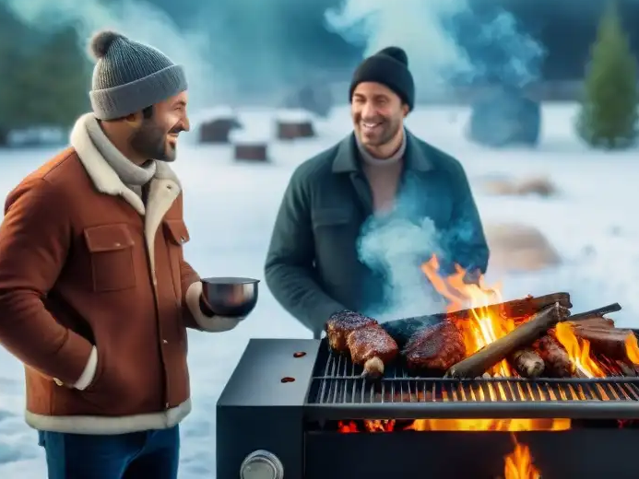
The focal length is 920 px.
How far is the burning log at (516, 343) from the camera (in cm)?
214.8
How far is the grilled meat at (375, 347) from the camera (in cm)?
217.0
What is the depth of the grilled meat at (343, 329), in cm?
231.6
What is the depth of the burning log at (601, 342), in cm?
225.8
